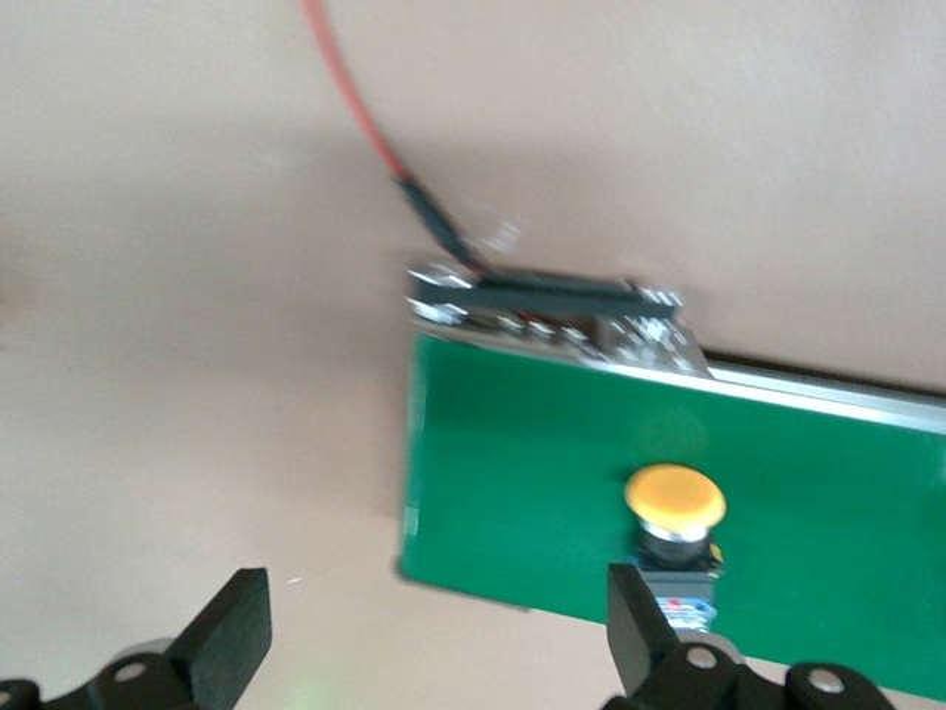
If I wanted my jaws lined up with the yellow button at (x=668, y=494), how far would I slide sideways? 9.6 centimeters to the right
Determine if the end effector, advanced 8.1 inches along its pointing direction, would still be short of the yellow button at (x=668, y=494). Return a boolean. false
